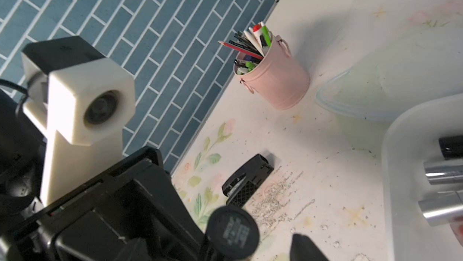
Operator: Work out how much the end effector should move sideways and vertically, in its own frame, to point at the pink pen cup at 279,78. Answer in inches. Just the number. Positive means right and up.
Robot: [4.6, -2.9]
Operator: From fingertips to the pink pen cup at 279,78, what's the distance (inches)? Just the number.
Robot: 15.1
